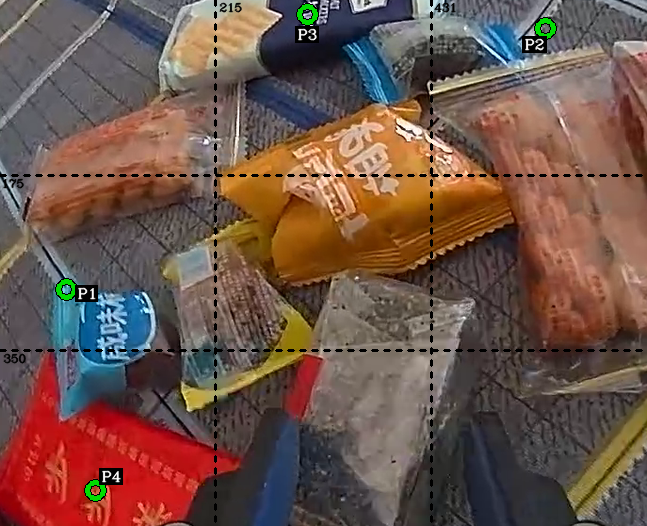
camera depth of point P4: 156mm
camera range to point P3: 211mm
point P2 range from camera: 191mm
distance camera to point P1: 173mm
